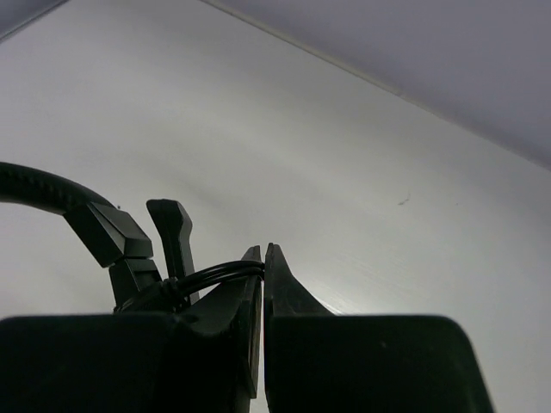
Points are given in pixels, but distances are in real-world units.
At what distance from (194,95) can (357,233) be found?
315 mm

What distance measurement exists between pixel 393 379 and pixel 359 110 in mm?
550

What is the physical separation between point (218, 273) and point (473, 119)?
1.895 feet

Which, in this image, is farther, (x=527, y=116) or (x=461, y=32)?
(x=527, y=116)

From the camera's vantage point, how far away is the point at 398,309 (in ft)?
1.314

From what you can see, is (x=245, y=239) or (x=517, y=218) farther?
(x=517, y=218)

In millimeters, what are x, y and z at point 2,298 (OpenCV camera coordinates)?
(-292, 95, 357)

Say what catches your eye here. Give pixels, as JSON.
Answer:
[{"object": "cable", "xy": [224, 276]}]

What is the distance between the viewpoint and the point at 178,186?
44.1 cm

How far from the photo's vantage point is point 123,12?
577mm

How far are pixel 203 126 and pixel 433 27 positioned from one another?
1.171 ft

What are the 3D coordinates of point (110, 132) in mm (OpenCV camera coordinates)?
(-230, -106, 466)

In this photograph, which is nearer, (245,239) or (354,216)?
(245,239)

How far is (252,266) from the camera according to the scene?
0.375 feet

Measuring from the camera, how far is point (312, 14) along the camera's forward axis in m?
0.564

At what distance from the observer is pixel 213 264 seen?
40.0cm

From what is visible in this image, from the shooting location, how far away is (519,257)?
450 millimetres

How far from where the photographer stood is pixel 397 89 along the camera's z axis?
0.578 m
